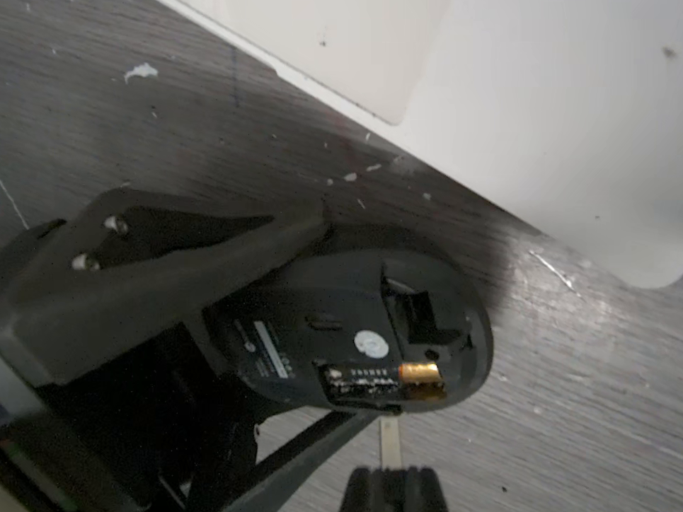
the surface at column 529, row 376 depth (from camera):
155 mm
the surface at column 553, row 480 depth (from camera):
166 mm
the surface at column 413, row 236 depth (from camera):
138 mm
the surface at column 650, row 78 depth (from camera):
105 mm
